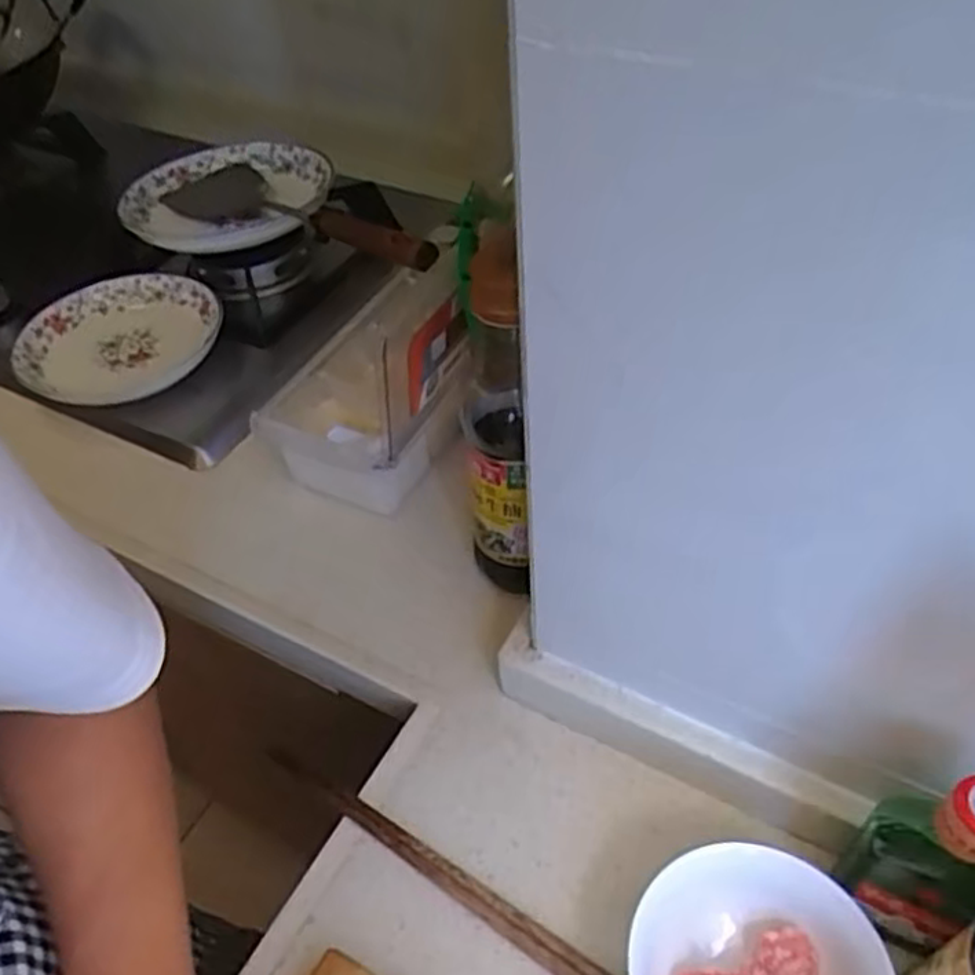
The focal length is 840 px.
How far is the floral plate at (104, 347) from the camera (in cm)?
72.5
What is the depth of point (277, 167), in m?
0.745
